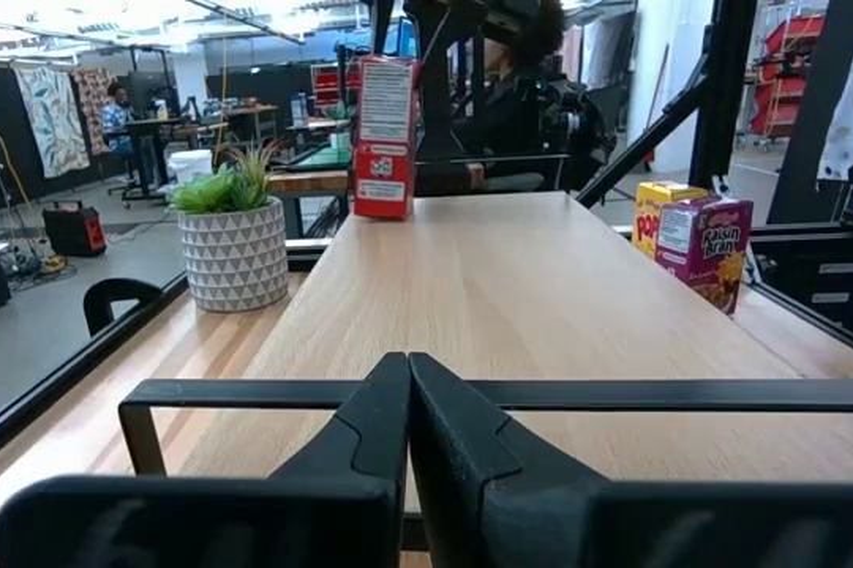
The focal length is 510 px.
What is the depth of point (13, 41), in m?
4.47
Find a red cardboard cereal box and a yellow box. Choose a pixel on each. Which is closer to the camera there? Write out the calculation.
Red cardboard cereal box: at (703, 234), depth ≈ 49.7 cm
Yellow box: at (657, 191), depth ≈ 58.9 cm
Compare the depths: 49.7 < 58.9
Closer to the camera: red cardboard cereal box
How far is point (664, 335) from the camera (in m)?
0.20
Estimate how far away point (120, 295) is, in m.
0.66
